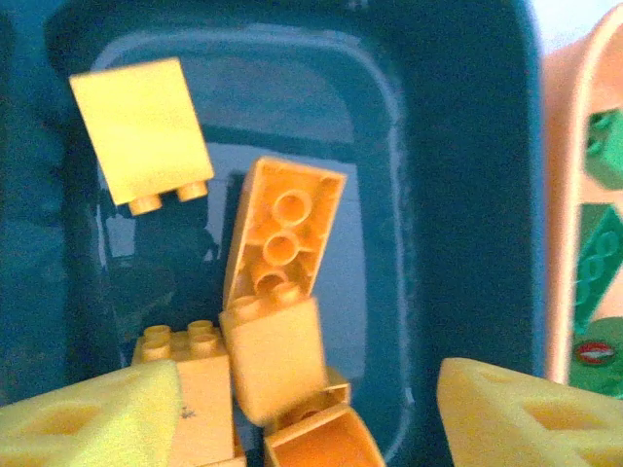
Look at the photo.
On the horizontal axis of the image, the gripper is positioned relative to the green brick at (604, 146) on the left.
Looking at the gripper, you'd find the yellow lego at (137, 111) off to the left in this shot.
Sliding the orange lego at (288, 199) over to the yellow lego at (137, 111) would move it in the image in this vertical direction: up.
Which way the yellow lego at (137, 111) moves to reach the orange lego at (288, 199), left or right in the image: right.
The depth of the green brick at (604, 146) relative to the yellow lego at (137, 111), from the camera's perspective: farther.
